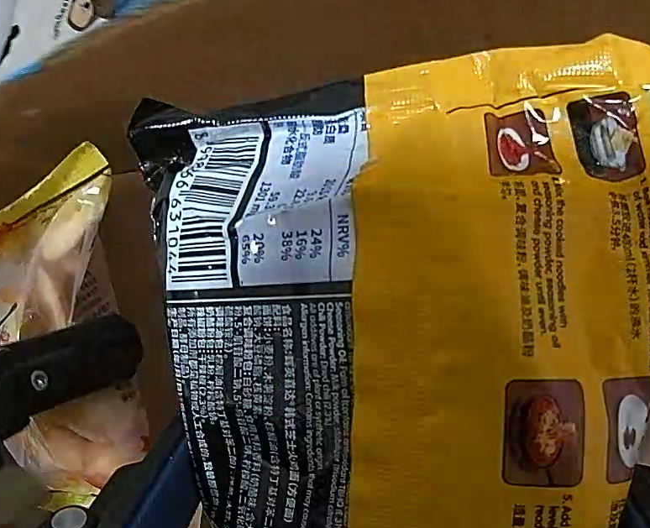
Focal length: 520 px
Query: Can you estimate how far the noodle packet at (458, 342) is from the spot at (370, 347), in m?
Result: 0.015 m.
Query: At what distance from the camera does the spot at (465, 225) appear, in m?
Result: 0.084 m.
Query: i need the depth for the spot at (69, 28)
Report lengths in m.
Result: 0.891 m.
